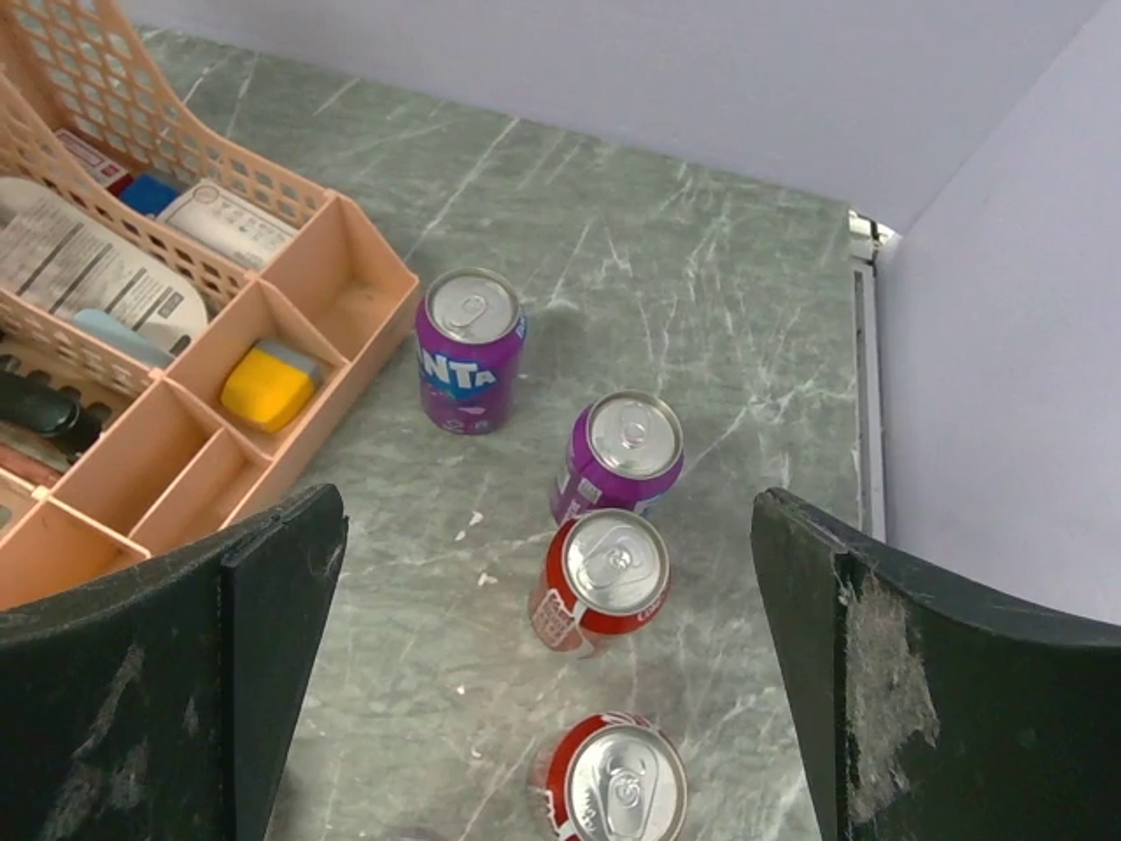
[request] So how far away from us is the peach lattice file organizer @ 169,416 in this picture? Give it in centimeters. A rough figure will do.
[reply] about 39 centimeters
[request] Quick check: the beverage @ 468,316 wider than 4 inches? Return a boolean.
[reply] false
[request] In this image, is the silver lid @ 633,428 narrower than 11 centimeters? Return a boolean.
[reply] true
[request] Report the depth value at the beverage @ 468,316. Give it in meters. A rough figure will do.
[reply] about 0.39 meters
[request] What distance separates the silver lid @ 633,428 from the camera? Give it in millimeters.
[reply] about 377 millimeters
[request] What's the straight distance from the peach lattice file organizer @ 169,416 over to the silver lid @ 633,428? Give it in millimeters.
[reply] about 264 millimeters
